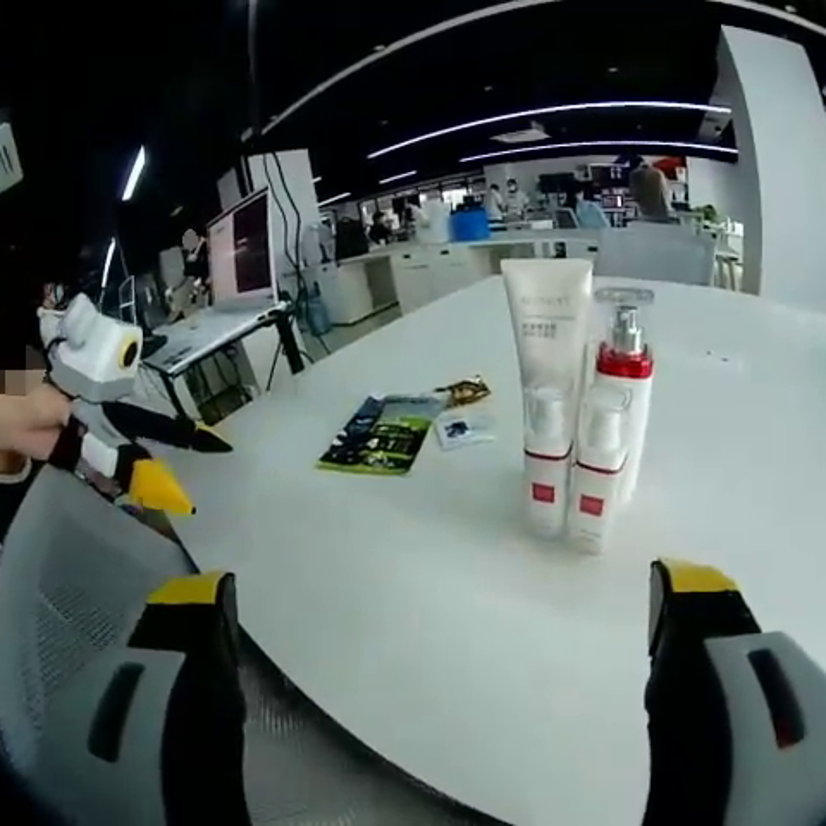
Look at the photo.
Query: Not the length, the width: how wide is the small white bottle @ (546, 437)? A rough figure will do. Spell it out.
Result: Three centimetres.
